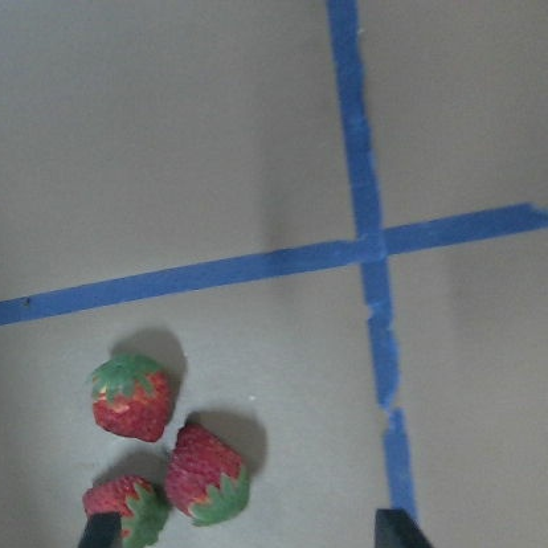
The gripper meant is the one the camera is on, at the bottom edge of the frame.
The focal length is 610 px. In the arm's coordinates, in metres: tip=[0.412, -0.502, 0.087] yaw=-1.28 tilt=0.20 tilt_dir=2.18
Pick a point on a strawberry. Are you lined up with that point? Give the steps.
Strawberry: at (205, 486)
Spot straight below the gripper: (274, 427)
Error right in the image ≈ -0.023 m
Error up in the image ≈ -0.014 m
Image right, in the arm's axes = (cos(yaw), sin(yaw)) = (cos(-1.28), sin(-1.28)) = (0.287, -0.958)
Image up, in the arm's axes = (-sin(yaw), cos(yaw)) = (0.958, 0.287)
Move = error right · image right + error up · image up = -0.023 · (0.287, -0.958) + (-0.014) · (0.958, 0.287) = (-0.020, 0.018) m
Target = tip + move = (0.412, -0.502) + (-0.020, 0.018) = (0.392, -0.484) m
Distance to move = √((-0.020)² + 0.018²) = 0.027 m
Lined up (within 0.02 m)? 0.027 ≥ 0.02, so no
